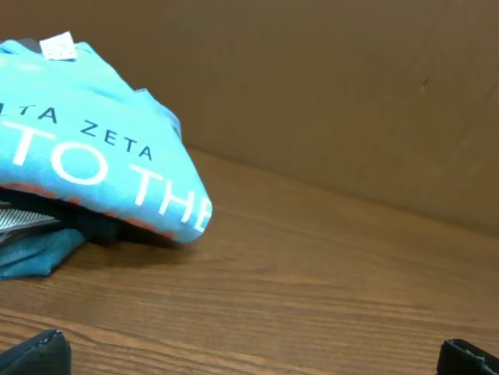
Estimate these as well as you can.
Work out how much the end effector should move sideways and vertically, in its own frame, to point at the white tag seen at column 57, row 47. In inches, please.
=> Left 6.9 in / up 2.2 in.
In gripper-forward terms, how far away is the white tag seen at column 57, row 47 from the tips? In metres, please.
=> 0.298 m.
